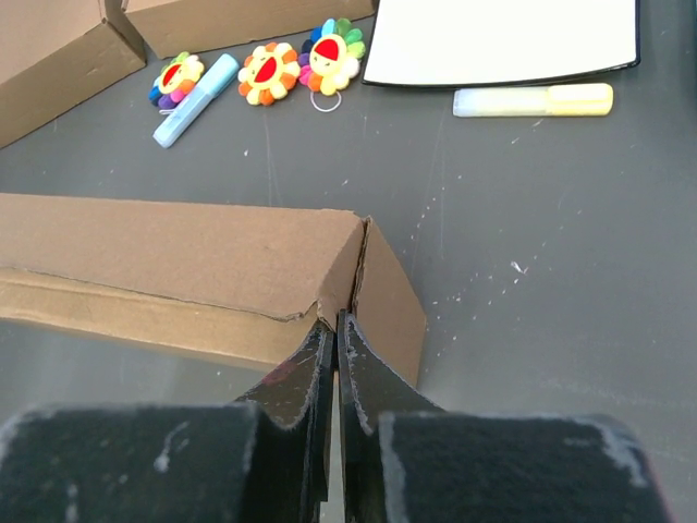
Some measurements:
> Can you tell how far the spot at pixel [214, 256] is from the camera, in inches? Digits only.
6.5
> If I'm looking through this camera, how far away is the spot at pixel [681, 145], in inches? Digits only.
12.0
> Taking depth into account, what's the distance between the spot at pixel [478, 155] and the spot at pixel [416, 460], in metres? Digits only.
0.349
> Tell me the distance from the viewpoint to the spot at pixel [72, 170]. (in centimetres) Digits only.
48.8
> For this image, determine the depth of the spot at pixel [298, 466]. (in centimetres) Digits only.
4.8
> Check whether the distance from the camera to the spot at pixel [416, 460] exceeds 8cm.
No.
